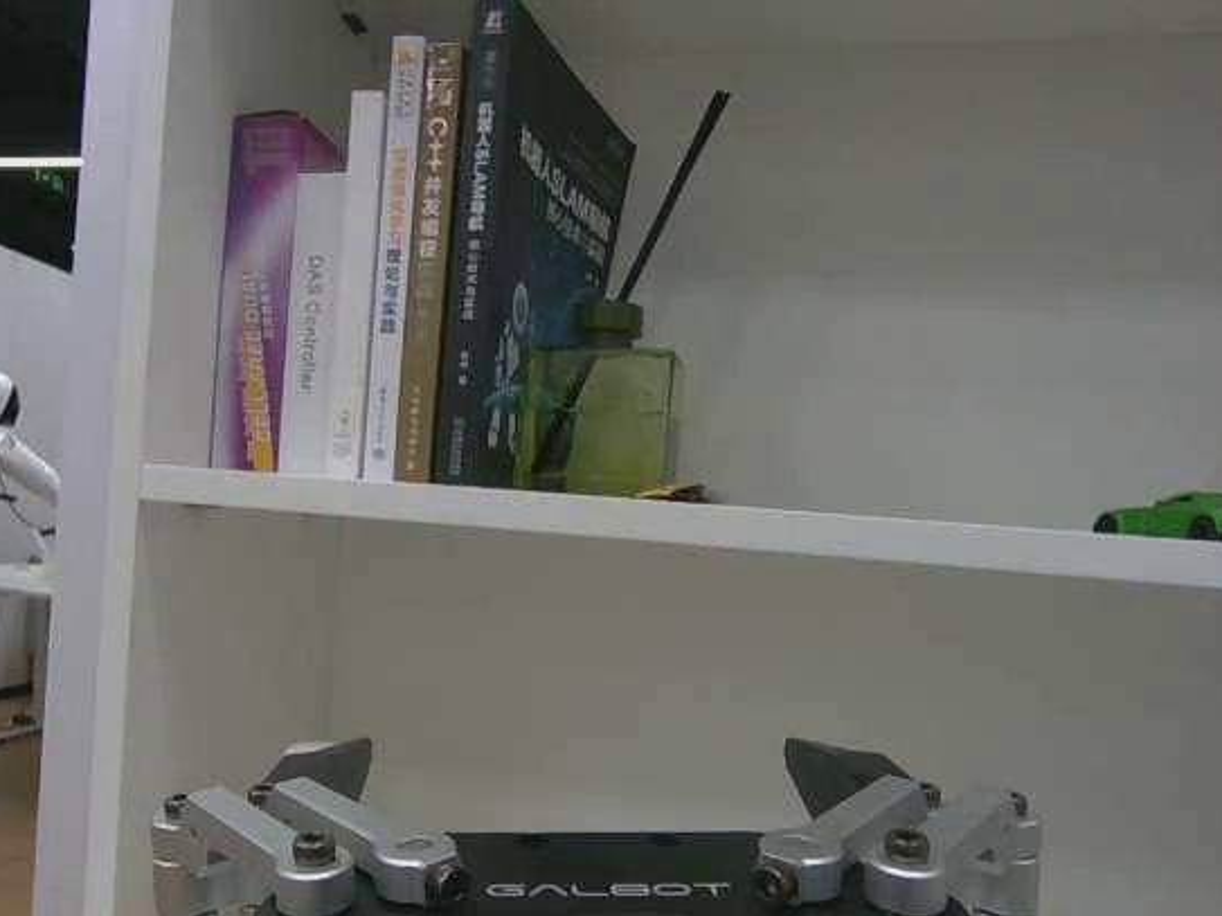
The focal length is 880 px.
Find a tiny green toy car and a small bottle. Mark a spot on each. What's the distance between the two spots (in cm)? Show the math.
Tiny green toy car: pixel (1198, 516), depth ~ 38.2 cm
Small bottle: pixel (599, 399), depth ~ 50.0 cm
Offset across the image ~ 26.3 cm
Depth offset = 50.0 - 38.2 = 11.8 cm
Distance = sqrt(offset across the image**2 + depth offset**2) = sqrt(26.3**2 + 11.8**2) = 28.8 cm
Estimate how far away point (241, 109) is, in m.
0.50
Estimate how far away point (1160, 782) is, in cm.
54.8
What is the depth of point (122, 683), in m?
0.44
